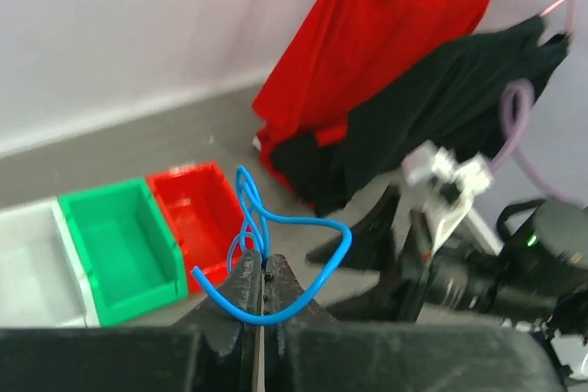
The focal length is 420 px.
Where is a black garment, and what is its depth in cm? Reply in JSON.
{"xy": [436, 105], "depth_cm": 52.4}
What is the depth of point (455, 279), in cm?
34.2
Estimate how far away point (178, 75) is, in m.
0.822
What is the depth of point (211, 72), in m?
0.879
